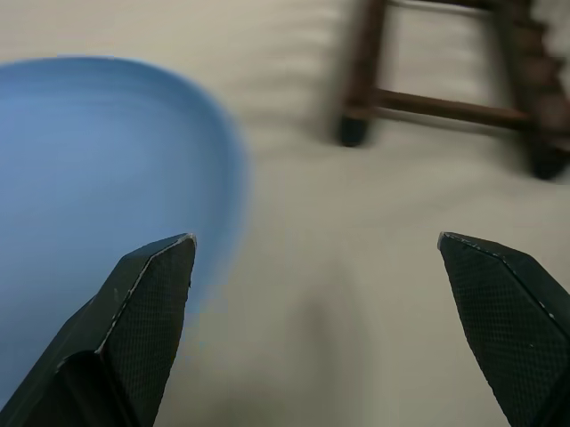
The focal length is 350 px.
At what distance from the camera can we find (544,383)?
0.202ft

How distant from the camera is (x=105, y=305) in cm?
6.3

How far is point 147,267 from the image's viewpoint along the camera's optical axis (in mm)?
72

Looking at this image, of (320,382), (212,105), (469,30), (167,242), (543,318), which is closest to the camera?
(543,318)

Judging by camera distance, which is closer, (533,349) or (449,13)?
(533,349)

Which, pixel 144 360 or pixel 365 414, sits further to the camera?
pixel 365 414

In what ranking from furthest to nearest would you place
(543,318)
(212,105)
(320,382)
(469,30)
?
1. (469,30)
2. (212,105)
3. (320,382)
4. (543,318)

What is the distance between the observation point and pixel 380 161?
183mm

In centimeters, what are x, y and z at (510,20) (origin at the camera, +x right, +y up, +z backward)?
(17.3, 15.0, -26.6)

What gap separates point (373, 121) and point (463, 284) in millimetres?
133

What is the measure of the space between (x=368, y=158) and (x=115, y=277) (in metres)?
0.14

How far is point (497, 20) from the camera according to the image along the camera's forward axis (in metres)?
0.28

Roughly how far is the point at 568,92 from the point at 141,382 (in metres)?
0.27

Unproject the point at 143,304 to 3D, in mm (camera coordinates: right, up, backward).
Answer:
(-28, -18, -69)

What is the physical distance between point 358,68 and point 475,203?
0.11 metres

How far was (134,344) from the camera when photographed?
0.07m

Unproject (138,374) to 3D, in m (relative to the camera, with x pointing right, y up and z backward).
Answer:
(-0.028, -0.030, -0.065)

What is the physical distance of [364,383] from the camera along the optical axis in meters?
0.12

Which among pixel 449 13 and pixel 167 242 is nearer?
pixel 167 242

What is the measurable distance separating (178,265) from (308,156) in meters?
0.11

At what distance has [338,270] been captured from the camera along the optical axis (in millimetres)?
141

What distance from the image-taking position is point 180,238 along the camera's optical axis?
0.09 meters
